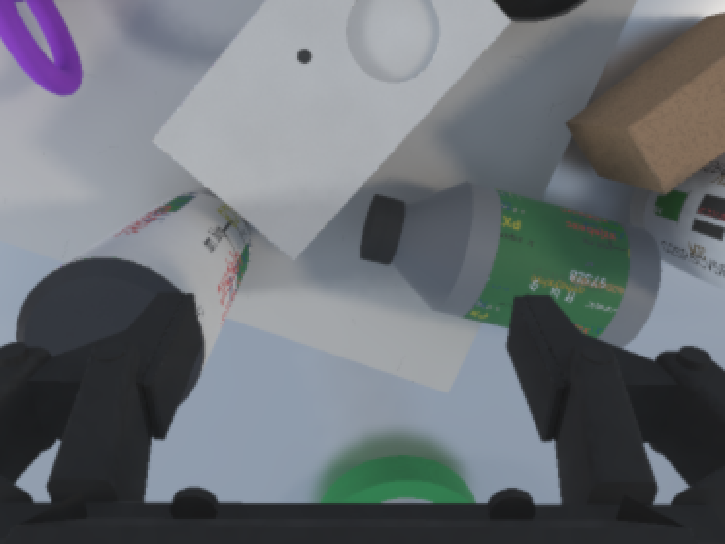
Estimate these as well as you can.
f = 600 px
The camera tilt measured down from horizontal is 74°.
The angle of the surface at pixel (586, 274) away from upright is 76°.
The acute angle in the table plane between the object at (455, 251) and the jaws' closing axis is 14°.
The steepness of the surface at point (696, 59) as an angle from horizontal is 90°.
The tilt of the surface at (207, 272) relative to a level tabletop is 90°.
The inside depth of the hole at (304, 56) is 0.009 m.
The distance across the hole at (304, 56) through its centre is 0.005 m.
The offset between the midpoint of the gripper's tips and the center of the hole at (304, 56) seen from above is 0.058 m.
